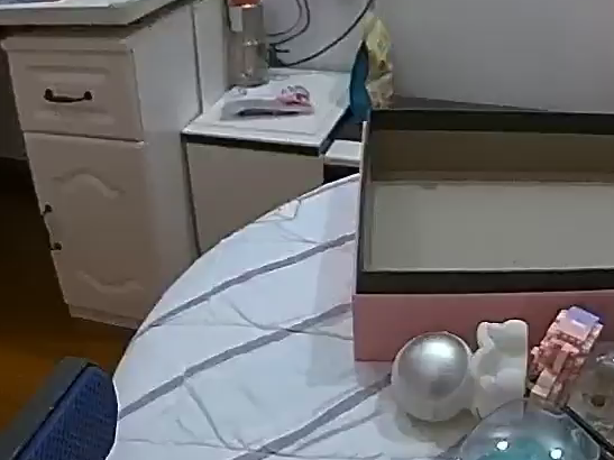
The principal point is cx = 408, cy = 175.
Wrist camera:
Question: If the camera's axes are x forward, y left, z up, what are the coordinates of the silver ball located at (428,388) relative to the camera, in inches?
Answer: (12.8, -0.6, -4.3)

